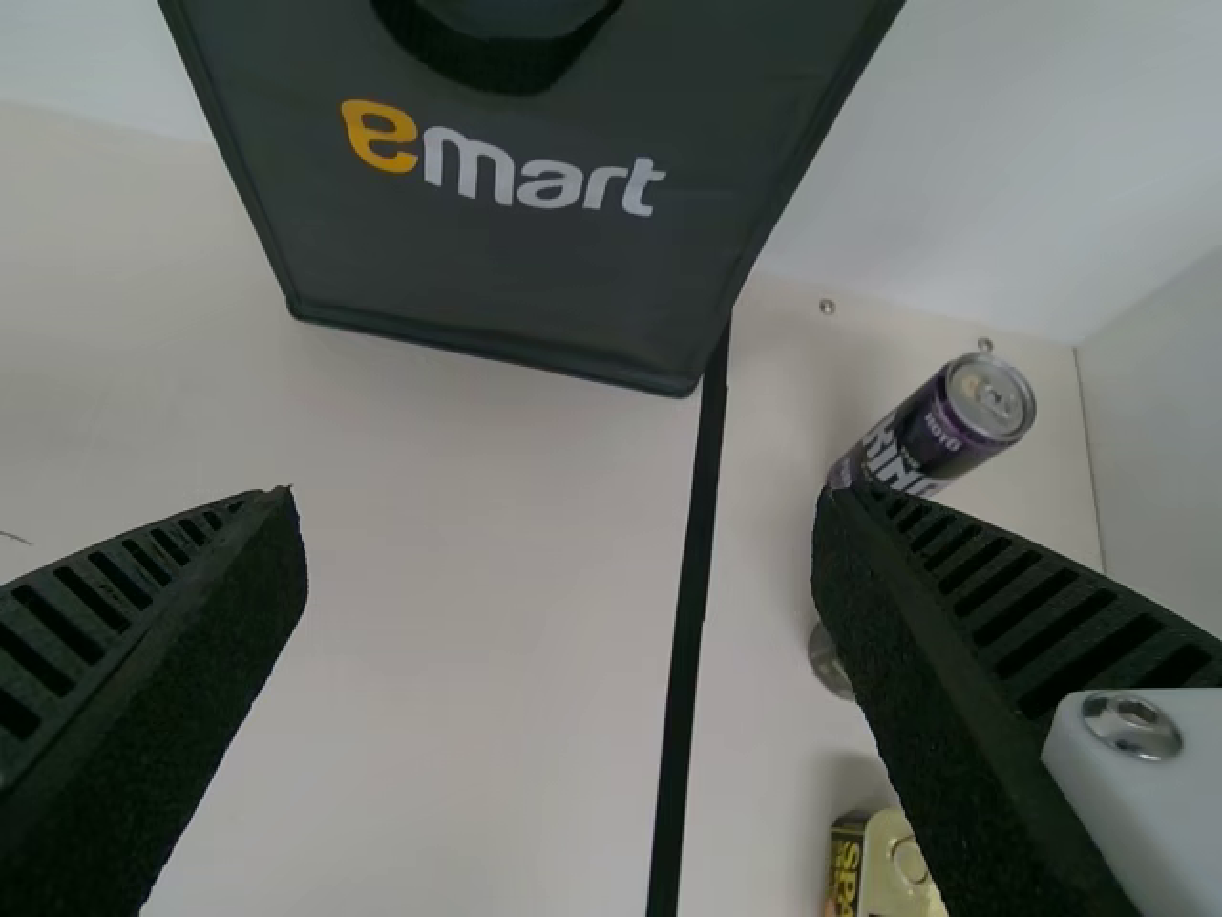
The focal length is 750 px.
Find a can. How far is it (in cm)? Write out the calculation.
Location: (974, 409)
Edges: (902, 403), (964, 474)
Apparent size = √((964 − 902)² + (474 − 403)²) = 94 px
Actual size ≈ 5.3 cm
Depth = focal length × actual size ÷ apparent size = 750 × 5.3 ÷ 94 = 42.3 cm
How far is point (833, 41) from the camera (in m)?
0.29
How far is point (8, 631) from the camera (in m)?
0.08
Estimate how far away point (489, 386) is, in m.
0.53
